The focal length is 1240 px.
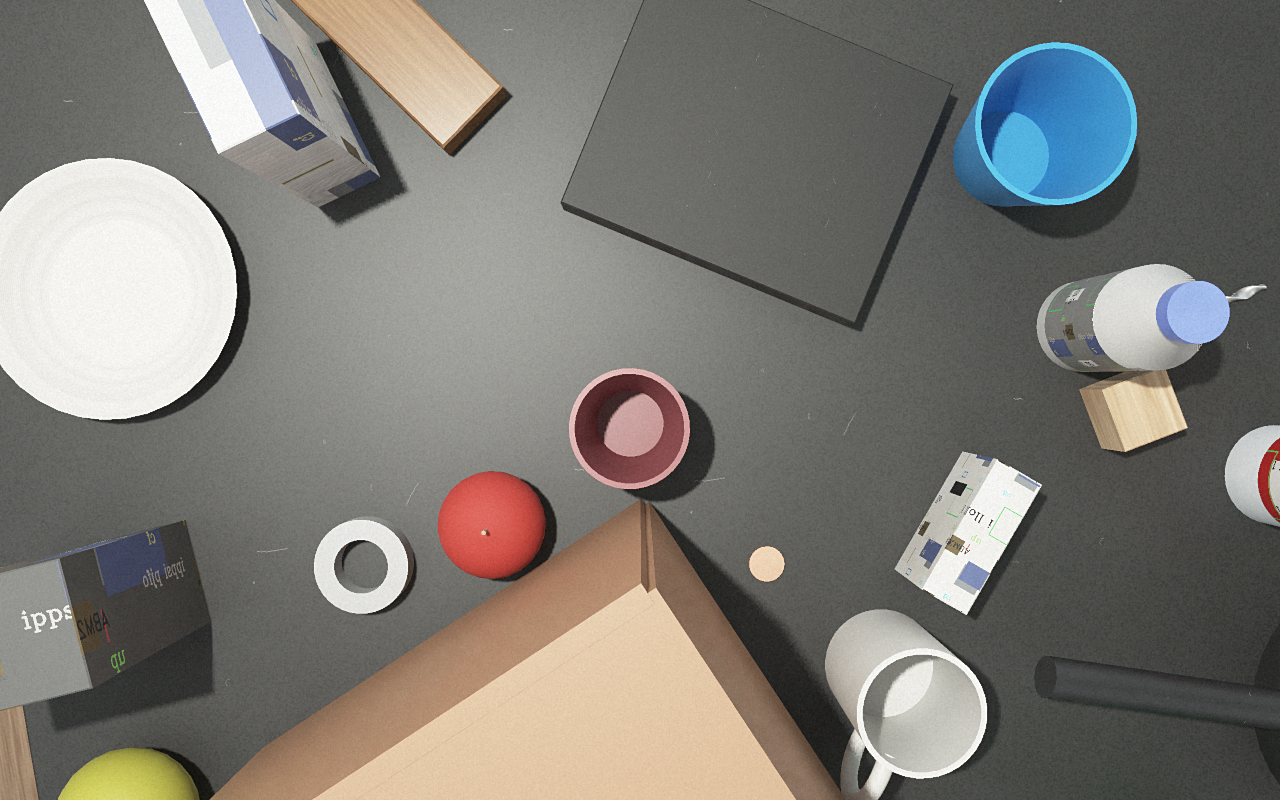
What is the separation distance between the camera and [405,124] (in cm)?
74.6

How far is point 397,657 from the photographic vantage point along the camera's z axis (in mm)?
751

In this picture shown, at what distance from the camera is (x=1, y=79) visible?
2.445ft

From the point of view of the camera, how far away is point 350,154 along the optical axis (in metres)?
0.669

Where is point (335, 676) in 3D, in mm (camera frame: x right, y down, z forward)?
(-185, 168, 751)

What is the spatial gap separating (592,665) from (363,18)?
44.7 centimetres

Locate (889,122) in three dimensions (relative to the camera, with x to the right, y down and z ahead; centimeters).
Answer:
(14.4, -16.0, 71.2)

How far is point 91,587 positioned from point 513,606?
0.681ft

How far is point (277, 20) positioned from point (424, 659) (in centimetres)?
34.0

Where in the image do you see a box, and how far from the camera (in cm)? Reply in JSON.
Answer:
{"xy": [757, 149], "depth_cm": 71.3}

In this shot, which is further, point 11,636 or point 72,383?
point 72,383

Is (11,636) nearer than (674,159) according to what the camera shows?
Yes

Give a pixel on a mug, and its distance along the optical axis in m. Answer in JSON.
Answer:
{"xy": [902, 702], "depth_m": 0.747}

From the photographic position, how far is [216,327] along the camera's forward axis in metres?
0.729

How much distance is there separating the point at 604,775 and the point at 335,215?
0.429 m

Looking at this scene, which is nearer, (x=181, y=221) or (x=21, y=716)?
(x=181, y=221)

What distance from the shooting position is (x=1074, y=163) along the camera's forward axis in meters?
0.707

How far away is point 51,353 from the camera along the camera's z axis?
0.738 metres

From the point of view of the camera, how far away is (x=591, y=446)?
2.313ft
